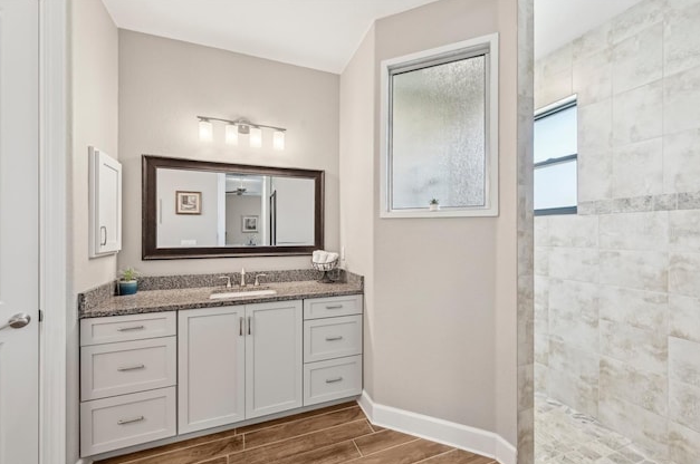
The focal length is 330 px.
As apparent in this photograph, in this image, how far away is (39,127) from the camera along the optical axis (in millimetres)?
1572

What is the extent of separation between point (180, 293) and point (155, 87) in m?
1.56

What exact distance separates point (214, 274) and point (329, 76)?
2036 mm

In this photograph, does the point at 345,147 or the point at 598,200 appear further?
the point at 345,147

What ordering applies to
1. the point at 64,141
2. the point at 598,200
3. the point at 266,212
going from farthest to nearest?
1. the point at 266,212
2. the point at 598,200
3. the point at 64,141

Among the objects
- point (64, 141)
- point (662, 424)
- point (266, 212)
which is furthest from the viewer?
point (266, 212)

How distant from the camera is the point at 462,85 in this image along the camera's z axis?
2139 mm

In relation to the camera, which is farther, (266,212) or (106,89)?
(266,212)

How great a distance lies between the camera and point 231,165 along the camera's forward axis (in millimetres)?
2734

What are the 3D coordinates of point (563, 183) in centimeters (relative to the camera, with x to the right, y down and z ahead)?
(170, -39, 264)

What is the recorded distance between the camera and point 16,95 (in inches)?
59.2

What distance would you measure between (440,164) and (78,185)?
2.10 meters

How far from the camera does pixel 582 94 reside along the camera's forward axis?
2.44 metres

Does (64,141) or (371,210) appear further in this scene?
(371,210)

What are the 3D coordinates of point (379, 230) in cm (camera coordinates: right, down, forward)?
(20, -1, 231)

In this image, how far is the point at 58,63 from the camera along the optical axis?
1.61m

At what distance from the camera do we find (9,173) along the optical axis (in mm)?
1494

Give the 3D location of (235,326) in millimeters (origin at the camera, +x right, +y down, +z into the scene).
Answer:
(-752, 617, 2164)

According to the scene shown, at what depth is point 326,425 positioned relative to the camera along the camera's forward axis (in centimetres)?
224

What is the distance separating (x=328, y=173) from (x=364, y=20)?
123cm

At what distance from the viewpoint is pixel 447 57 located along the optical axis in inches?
84.6

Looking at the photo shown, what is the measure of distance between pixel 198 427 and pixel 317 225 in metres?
1.72

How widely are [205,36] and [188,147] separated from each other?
0.85 metres
